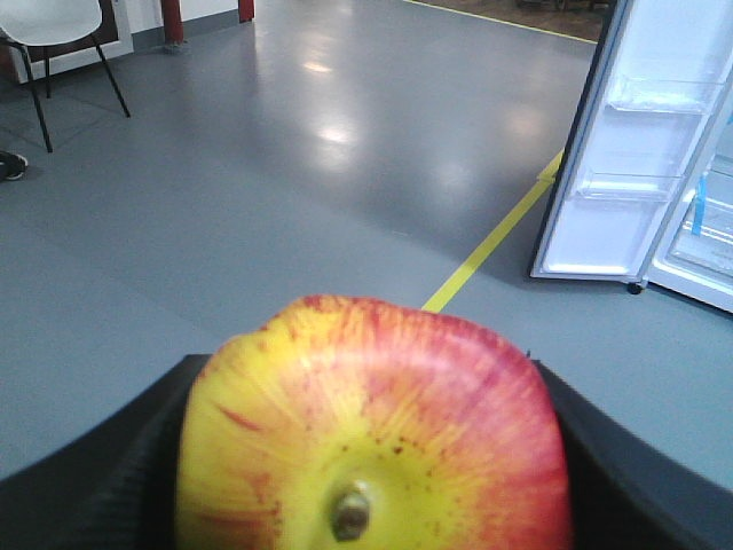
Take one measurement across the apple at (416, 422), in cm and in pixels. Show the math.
Actual span ≈ 5.8 cm
Endpoints: (184, 422), (556, 422)
Apparent span = 556 − 184 = 372 px
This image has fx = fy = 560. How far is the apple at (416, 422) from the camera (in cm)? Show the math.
Depth = focal length × actual span / apparent span = 560 × 5.8 / 372 = 8.7 cm
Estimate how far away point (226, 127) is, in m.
2.78
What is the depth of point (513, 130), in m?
2.99
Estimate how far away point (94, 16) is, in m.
2.51
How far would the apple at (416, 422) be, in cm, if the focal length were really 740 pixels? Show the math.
Depth = focal length × actual span / apparent span = 740 × 5.8 / 372 = 11.5 cm
